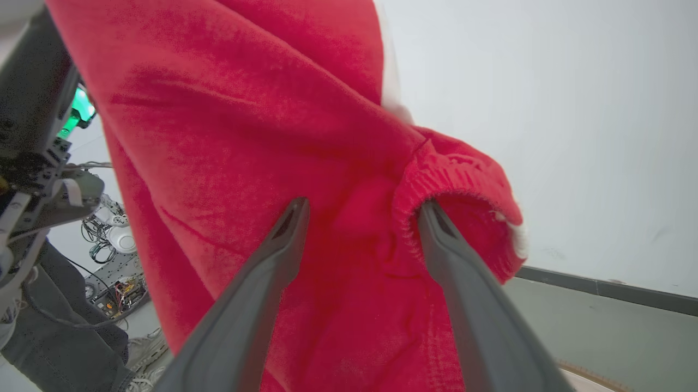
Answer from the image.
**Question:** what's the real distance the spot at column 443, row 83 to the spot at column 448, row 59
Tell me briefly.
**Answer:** Close to 40mm.

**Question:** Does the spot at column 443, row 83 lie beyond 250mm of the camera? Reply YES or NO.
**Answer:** YES

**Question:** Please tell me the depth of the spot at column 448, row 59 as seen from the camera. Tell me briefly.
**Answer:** Depth: 476mm.

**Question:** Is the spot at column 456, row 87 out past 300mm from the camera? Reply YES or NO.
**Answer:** YES

